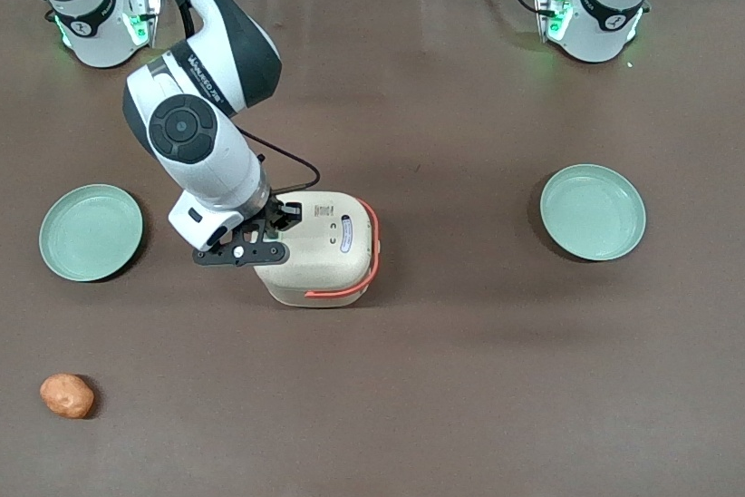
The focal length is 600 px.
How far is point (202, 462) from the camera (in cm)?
100.7
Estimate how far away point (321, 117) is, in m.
1.235
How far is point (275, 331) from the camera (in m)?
1.084
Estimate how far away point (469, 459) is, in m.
0.999
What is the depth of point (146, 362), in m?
1.068
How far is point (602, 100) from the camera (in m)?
1.238
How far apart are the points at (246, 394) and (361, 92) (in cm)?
64.5
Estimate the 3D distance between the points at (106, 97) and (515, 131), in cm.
85.7
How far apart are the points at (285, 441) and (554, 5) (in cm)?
104.1
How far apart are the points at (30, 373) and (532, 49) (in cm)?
118.9
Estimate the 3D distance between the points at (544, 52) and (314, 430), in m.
0.917
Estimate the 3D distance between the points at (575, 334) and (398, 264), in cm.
34.2
